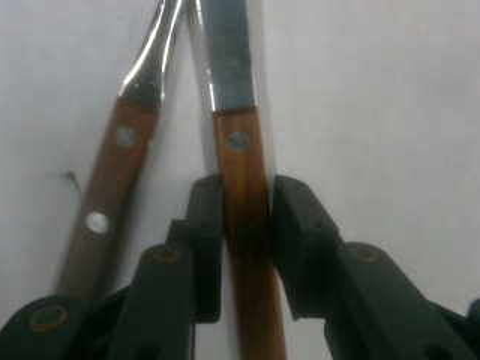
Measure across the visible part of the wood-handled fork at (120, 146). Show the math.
Real size ~ 1.3 cm
Endpoints: (102, 141), (144, 154)
Size in the image = sqrt((144 - 102)**2 + (154 - 141)**2) = 44 px
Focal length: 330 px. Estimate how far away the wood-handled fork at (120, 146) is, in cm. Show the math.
Distance from the camera = focal length * real size / size in the image = 330 * 1.3 / 44 = 9.8 cm
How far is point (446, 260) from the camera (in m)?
0.123
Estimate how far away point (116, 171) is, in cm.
10.4
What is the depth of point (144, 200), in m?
0.109
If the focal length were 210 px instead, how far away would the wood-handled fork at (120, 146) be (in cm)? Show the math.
Distance from the camera = focal length * real size / size in the image = 210 * 1.3 / 44 = 6.2 cm
